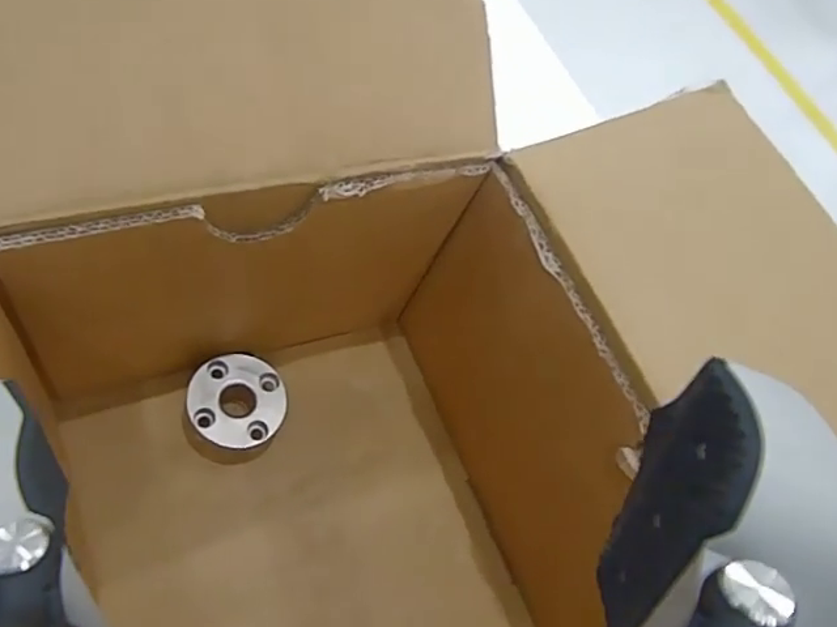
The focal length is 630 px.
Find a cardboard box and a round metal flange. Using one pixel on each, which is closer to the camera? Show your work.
Cardboard box: at (211, 97), depth ≈ 24.9 cm
Round metal flange: at (234, 399), depth ≈ 37.2 cm
Depths: 24.9 < 37.2
Closer to the camera: cardboard box
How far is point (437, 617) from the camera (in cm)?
35.4
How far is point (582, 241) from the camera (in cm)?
26.8
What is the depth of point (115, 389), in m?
0.363
